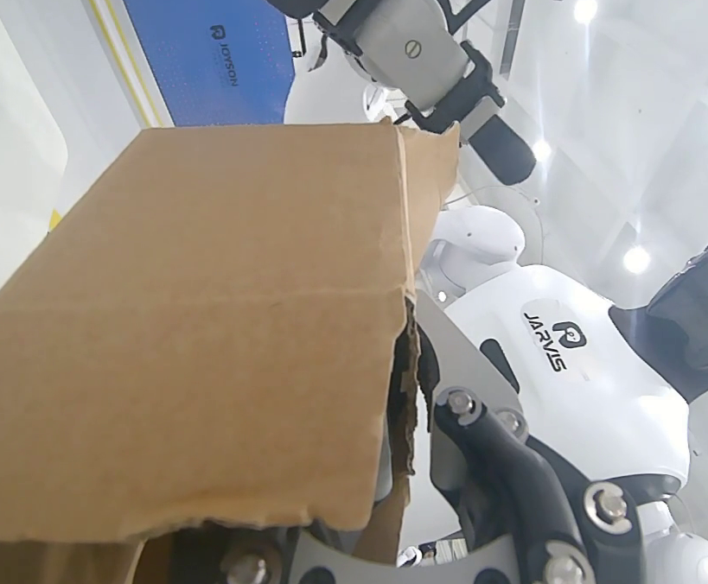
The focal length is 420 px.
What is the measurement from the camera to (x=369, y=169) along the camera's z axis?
113 millimetres

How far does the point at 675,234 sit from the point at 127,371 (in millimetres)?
4449

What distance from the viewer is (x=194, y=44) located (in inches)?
108.16

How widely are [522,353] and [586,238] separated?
4684 mm

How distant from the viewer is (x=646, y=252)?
365.0 cm

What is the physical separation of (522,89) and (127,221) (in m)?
5.67

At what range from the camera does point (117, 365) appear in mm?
76

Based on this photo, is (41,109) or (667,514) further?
(41,109)

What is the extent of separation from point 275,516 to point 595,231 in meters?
4.95

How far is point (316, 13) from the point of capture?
7.21 inches

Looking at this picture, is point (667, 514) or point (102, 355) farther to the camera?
point (667, 514)

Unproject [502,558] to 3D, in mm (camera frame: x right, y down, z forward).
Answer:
(23, 42, 61)

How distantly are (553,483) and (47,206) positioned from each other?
2.042 ft

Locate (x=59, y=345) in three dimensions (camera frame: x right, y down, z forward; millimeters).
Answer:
(-53, 10, 79)

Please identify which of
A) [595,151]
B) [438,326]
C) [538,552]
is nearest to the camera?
[538,552]

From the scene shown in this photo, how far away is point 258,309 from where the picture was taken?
3.22 inches

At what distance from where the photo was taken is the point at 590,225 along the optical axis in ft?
13.90

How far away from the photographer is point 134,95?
9.109 ft

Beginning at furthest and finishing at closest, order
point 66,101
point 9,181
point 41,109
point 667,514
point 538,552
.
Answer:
point 66,101 > point 41,109 > point 9,181 > point 667,514 > point 538,552

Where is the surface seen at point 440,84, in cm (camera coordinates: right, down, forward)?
(4.6, -11.3, 21.9)

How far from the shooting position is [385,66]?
21.7cm

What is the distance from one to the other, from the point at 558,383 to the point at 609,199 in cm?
438.9

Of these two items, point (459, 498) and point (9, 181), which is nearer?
point (459, 498)
